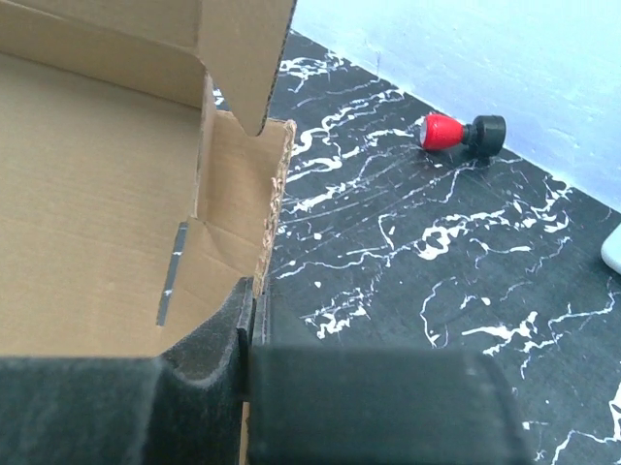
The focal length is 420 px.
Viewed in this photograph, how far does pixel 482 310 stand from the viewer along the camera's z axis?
31.6cm

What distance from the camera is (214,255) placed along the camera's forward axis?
0.210 m

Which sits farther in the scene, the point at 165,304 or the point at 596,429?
the point at 596,429

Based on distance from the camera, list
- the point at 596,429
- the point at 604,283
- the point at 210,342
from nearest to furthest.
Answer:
the point at 210,342
the point at 596,429
the point at 604,283

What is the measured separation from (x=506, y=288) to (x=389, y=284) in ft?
0.301

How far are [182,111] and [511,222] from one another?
300mm

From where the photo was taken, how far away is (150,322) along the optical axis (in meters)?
0.215

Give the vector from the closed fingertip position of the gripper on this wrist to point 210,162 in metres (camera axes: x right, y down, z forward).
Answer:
(-0.035, -0.057, 0.073)

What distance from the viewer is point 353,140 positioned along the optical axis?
1.474 ft

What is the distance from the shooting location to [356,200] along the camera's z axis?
38.4 cm

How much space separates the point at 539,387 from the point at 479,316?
0.057 metres

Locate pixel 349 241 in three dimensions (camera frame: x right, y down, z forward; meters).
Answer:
(0.031, 0.008, 0.348)

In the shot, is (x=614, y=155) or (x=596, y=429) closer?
(x=596, y=429)

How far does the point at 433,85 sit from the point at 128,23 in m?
0.398

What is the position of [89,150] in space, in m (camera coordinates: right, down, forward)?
(-0.121, -0.045, 0.221)

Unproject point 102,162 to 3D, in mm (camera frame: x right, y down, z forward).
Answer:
(-114, -39, 222)

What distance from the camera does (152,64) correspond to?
0.700 ft

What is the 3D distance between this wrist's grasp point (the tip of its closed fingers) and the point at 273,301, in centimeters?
3.4

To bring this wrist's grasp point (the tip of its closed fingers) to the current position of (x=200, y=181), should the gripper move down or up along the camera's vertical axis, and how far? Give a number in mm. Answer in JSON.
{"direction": "up", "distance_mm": 46}

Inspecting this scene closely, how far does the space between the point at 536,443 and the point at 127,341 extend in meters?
0.241

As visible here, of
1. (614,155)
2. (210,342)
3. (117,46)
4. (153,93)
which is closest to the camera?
(210,342)

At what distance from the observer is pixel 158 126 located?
230 mm

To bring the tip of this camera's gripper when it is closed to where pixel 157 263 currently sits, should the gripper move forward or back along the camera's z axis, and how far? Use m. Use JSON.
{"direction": "forward", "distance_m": 0.072}

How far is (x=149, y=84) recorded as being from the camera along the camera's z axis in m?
0.226

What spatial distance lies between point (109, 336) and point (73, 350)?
0.019 meters

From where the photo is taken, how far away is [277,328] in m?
0.094

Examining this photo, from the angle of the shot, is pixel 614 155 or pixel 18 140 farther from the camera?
pixel 614 155
